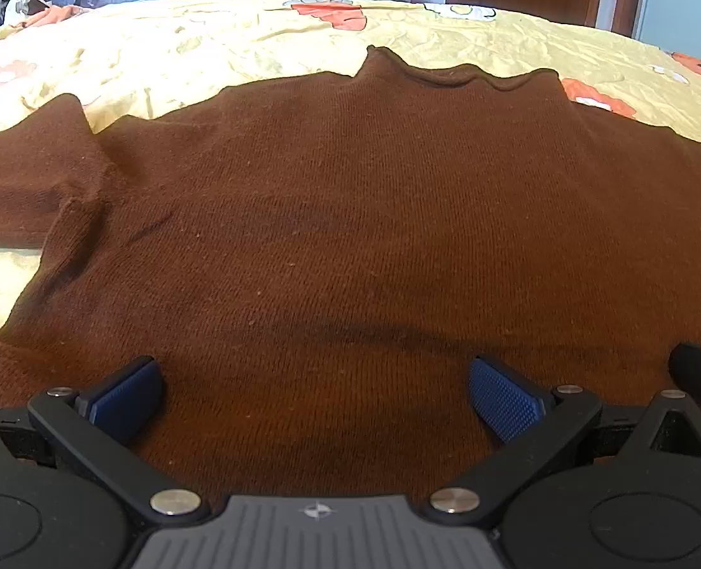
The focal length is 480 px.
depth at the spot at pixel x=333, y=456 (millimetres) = 127
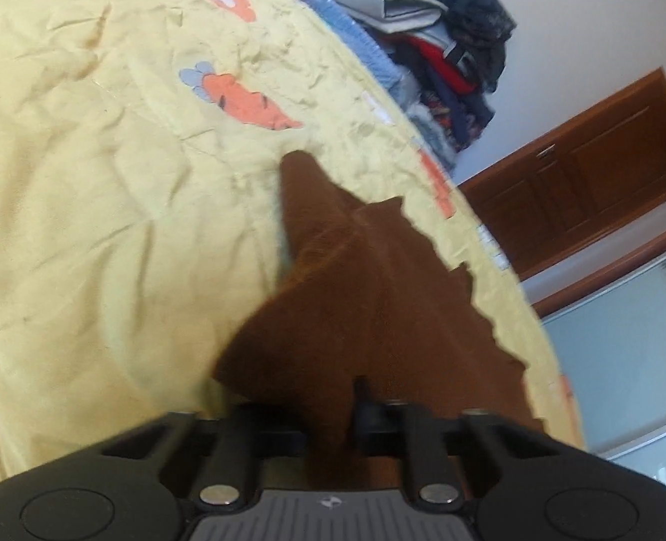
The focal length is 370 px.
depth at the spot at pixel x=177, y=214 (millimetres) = 144
